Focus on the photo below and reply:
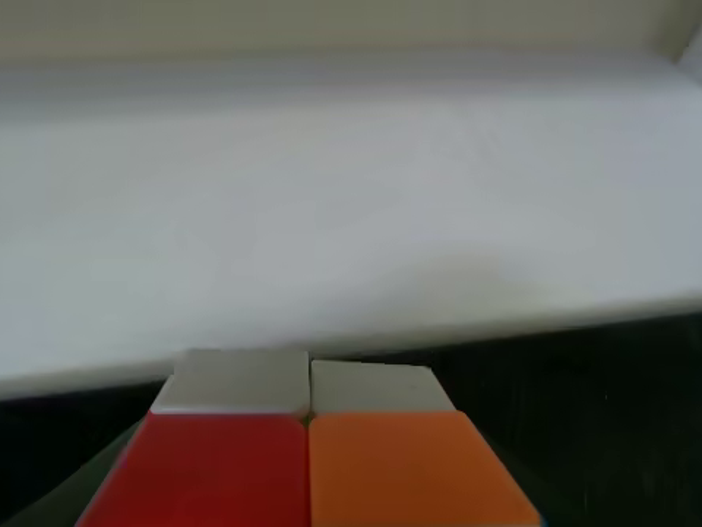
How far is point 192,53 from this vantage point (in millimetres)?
292

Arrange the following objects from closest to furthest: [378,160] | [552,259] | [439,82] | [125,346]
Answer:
[125,346] → [552,259] → [378,160] → [439,82]

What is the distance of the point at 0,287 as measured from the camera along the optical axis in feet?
0.585

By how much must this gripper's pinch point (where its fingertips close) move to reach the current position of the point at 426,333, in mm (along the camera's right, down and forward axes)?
(37, -4, 94)

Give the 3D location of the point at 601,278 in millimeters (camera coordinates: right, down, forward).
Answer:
(113, 7, 227)

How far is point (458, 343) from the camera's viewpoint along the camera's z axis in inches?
7.84

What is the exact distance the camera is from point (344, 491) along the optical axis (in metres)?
0.060

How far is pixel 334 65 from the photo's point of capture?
1.062 feet

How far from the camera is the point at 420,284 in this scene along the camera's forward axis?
20.8 cm

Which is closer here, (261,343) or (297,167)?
(261,343)

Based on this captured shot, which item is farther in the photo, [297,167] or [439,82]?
[439,82]

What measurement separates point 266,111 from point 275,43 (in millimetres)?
59

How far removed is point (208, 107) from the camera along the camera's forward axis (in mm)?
276

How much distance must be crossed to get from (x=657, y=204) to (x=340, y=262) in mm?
183

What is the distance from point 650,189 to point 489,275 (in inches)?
5.07

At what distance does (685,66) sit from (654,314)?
10.31 inches

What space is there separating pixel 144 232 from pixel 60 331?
2.23 inches

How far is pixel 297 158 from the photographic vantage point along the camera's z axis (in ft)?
0.832

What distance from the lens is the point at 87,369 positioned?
16.1 cm

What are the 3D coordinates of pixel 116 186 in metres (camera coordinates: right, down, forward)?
(-0.114, -0.037, 0.224)

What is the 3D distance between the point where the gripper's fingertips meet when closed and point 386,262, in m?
0.121

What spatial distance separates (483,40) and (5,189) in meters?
0.320

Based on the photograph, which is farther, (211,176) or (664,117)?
(664,117)

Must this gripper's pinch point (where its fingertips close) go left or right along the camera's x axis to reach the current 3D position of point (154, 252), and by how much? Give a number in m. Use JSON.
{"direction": "left", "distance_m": 0.077}

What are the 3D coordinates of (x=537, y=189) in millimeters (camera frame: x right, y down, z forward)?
(99, -40, 265)

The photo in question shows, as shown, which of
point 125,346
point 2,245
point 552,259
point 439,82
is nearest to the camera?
point 125,346
